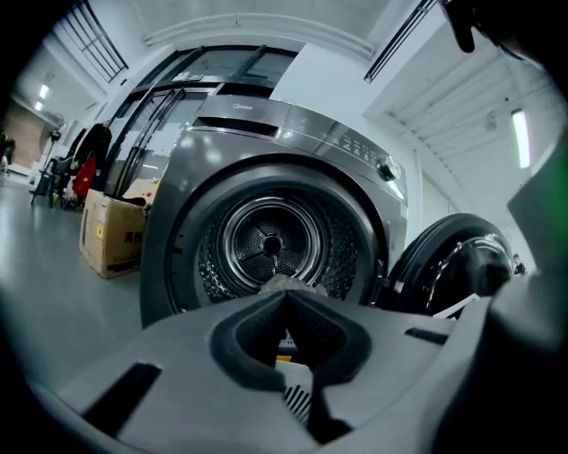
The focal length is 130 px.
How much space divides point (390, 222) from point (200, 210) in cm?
40.2

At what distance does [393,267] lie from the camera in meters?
0.25

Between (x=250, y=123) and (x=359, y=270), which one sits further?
(x=359, y=270)

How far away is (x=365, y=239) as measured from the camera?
26.7cm

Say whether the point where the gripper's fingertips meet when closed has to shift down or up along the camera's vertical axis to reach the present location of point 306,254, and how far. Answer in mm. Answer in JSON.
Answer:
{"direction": "down", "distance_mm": 101}

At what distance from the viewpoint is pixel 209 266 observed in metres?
0.57

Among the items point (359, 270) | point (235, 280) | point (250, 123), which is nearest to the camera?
point (250, 123)

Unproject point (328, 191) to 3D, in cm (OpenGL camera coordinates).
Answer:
(8.9, 6.8, -25.4)

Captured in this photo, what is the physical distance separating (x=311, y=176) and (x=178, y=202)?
0.813 feet

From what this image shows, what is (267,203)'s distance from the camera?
2.260ft

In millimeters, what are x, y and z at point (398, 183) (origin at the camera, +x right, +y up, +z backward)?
(308, 115, -285)

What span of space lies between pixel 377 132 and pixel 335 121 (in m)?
1.84

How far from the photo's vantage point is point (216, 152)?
0.21 metres

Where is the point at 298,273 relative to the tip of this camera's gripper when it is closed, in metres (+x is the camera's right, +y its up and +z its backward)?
(0.072, -0.207, -0.597)

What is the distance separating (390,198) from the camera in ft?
0.89

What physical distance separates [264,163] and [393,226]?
32.4 cm

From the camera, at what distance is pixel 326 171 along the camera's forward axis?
0.25m

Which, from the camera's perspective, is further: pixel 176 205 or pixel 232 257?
pixel 232 257

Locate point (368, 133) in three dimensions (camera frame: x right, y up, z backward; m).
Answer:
(1.050, 1.151, -1.301)

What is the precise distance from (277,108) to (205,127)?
15.5 centimetres

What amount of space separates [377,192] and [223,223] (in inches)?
24.57

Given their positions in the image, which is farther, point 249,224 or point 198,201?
point 249,224

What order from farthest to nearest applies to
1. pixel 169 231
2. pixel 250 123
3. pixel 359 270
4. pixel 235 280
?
1. pixel 235 280
2. pixel 359 270
3. pixel 250 123
4. pixel 169 231

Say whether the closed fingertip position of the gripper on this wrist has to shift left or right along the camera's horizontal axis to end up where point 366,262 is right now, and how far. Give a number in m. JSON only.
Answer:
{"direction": "right", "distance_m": 0.183}

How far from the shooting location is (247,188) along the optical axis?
231 millimetres

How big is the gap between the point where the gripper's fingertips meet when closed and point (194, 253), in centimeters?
19.7

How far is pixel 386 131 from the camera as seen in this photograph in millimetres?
1366
